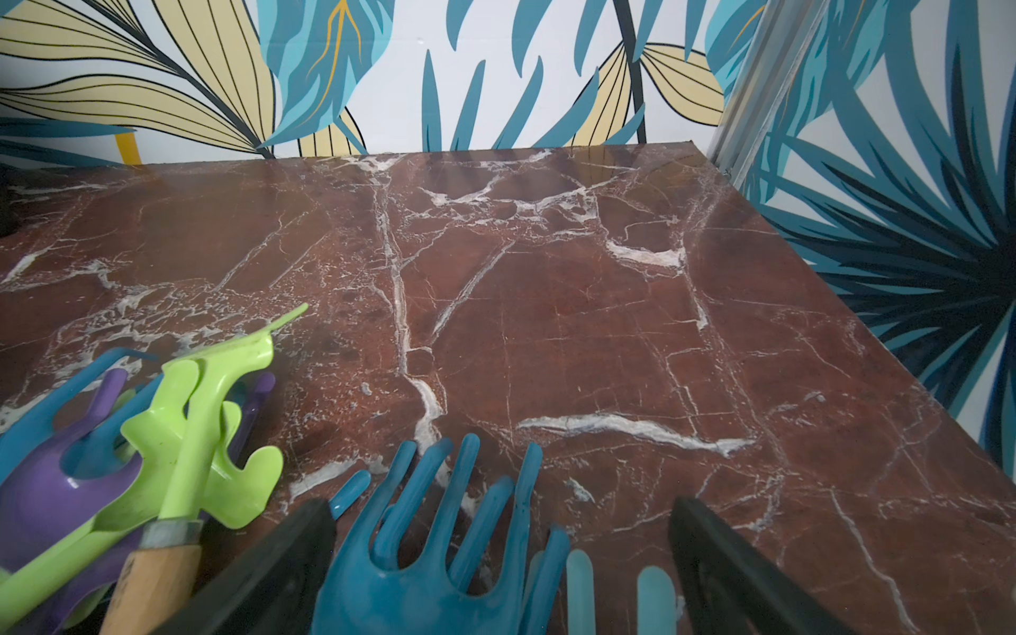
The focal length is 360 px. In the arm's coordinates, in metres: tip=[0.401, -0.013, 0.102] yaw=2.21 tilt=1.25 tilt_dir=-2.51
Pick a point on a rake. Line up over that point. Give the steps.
Rake: at (435, 561)
Where the gripper would land: (499, 578)
Error right in the image ≈ -0.026 m
Error up in the image ≈ 0.005 m
Image right, in the arm's axes = (cos(yaw), sin(yaw)) = (cos(2.21), sin(2.21)) = (-0.597, 0.803)
Image up, in the arm's axes = (-sin(yaw), cos(yaw)) = (-0.803, -0.597)
Move = error right · image right + error up · image up = -0.026 · (-0.597, 0.803) + 0.005 · (-0.803, -0.597) = (0.012, -0.024) m
Target = tip + move = (0.401, -0.013) + (0.012, -0.024) = (0.413, -0.037) m
Distance to move = √(0.012² + (-0.024)²) = 0.027 m
Lined up to begin with (within 0.02 m)? 0.027 ≥ 0.02, so no
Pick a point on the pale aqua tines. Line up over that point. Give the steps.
Pale aqua tines: at (578, 573)
Where the gripper would land: (499, 578)
Error right in the image ≈ 0.034 m
Error up in the image ≈ 0.004 m
Image right, in the arm's axes = (cos(yaw), sin(yaw)) = (cos(2.21), sin(2.21)) = (-0.597, 0.803)
Image up, in the arm's axes = (-sin(yaw), cos(yaw)) = (-0.803, -0.597)
Move = error right · image right + error up · image up = 0.034 · (-0.597, 0.803) + 0.004 · (-0.803, -0.597) = (-0.024, 0.025) m
Target = tip + move = (0.401, -0.013) + (-0.024, 0.025) = (0.377, 0.012) m
Distance to move = √((-0.024)² + 0.025²) = 0.035 m
Lined up to begin with (within 0.02 m)? 0.035 ≥ 0.02, so no
